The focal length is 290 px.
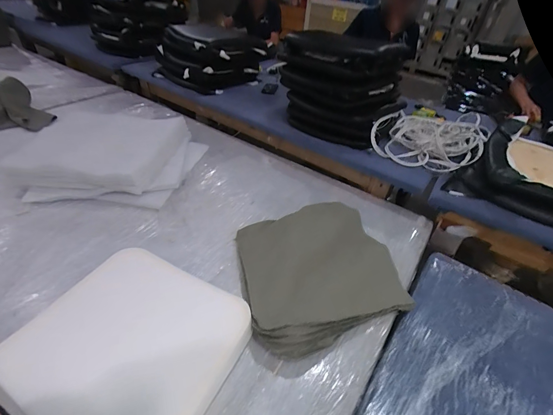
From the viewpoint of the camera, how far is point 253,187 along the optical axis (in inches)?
47.97

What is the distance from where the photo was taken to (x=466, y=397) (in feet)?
2.149

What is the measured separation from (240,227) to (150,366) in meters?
0.508

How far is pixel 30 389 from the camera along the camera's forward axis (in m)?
0.589

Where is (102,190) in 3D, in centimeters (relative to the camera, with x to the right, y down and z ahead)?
(-63.5, -6.3, 106.5)

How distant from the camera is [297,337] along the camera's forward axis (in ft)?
2.187

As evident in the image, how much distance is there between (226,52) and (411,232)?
130.7 cm

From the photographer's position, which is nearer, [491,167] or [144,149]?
[491,167]

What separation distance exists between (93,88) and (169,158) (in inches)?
41.48

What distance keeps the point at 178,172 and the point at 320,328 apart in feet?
2.769

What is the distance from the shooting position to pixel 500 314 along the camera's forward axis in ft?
2.713

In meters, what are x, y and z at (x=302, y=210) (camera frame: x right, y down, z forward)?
(0.095, 0.010, 1.050)

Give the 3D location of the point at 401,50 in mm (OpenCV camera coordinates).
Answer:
(487, -611, 1139)

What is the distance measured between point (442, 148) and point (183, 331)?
119.8cm

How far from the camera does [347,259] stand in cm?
87.9

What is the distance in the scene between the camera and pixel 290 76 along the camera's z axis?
120.2 cm

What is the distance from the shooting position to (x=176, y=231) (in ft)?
3.292

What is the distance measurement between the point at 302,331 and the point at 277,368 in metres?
0.107

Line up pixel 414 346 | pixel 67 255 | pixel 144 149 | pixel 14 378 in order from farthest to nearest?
1. pixel 144 149
2. pixel 67 255
3. pixel 414 346
4. pixel 14 378

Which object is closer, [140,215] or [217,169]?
[140,215]

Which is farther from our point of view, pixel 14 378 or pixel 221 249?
pixel 221 249

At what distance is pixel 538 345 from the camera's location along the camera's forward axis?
767 mm

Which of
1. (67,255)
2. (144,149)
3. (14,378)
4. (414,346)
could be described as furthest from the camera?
(144,149)
